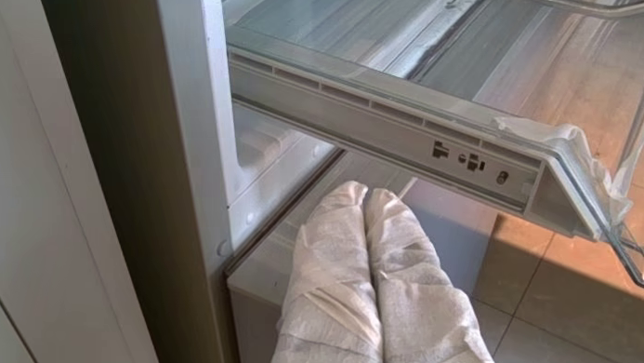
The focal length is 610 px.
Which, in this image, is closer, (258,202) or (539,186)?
(539,186)

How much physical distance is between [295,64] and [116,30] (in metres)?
0.117

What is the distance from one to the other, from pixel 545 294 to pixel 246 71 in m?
1.239

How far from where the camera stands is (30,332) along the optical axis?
285mm

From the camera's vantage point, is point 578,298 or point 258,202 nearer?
point 258,202

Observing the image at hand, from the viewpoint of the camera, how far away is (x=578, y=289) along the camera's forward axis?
4.715ft

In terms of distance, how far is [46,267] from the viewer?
0.921 ft

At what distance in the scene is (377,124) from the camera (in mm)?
348

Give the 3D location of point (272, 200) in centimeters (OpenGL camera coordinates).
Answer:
(-3.4, -1.4, -42.3)

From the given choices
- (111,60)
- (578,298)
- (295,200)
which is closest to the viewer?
(111,60)

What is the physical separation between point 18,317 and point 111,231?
0.063 meters

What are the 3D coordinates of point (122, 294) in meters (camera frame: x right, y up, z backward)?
(-0.115, -0.065, -0.342)

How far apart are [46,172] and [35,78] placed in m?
0.042

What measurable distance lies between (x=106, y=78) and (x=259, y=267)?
0.158 metres

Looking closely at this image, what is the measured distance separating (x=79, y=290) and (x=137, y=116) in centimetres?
9.4

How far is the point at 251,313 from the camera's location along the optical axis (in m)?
0.383

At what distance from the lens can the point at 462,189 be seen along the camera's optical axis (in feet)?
1.118

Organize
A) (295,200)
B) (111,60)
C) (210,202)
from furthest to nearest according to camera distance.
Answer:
(295,200) → (210,202) → (111,60)

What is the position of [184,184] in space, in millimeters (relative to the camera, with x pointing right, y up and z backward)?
(-74, -2, -326)

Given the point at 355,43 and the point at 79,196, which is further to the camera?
the point at 355,43

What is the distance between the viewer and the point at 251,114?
1.296 ft

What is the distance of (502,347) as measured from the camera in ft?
4.302

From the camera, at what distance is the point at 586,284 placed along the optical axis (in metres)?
1.453
